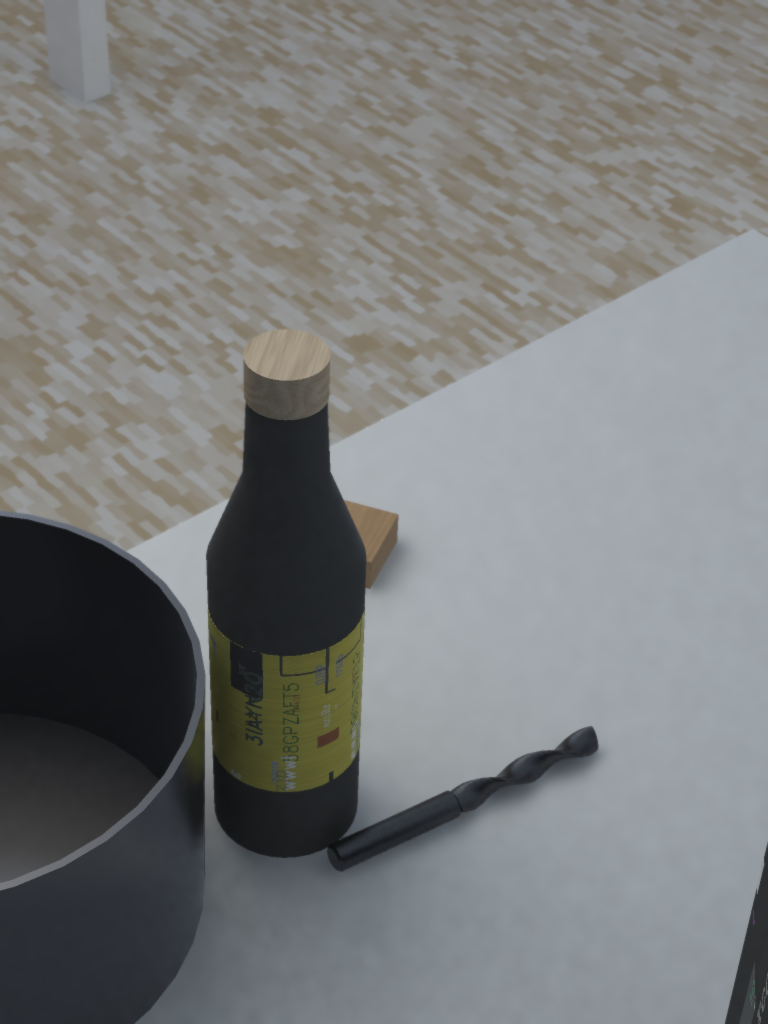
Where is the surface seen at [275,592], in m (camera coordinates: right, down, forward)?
(-0.039, 0.029, 0.737)

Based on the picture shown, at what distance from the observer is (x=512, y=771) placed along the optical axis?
2.813ft

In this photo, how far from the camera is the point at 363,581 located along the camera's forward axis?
761 millimetres

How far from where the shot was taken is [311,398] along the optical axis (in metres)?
0.699

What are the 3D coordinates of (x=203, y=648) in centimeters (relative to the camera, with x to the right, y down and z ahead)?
(-8.1, 6.2, 92.0)

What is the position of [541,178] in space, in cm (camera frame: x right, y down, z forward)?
(20.4, -43.2, 264.0)

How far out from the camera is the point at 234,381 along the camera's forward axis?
7.505 ft

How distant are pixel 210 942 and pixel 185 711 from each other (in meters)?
0.091

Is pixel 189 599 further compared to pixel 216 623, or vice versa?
pixel 189 599

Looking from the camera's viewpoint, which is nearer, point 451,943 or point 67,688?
point 451,943

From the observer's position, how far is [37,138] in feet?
8.778

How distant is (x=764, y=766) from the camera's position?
87.6 cm

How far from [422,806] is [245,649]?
0.125 meters

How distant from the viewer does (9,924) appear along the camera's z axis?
0.681 m

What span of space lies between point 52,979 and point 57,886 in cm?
4.9

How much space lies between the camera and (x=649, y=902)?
2.683 ft

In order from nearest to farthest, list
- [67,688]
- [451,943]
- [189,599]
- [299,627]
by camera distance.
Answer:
[299,627] → [451,943] → [67,688] → [189,599]

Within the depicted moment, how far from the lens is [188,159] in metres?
2.648

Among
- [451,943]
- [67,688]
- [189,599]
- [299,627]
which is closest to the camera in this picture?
[299,627]

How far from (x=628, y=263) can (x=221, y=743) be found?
1774 millimetres

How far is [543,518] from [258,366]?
1.075ft

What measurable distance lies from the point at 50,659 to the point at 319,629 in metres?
0.157
